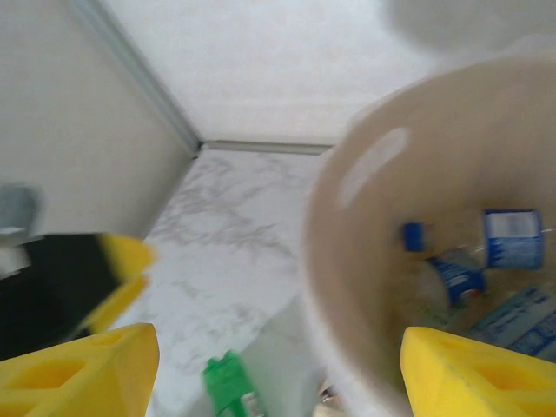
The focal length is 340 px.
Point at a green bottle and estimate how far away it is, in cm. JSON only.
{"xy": [236, 399], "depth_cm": 41.4}
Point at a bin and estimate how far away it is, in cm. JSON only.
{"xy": [464, 139], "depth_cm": 29.2}
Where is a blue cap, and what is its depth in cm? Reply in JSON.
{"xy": [413, 230], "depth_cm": 34.3}
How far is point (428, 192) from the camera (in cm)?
33.4
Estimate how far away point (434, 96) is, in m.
0.261
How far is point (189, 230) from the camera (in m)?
0.699
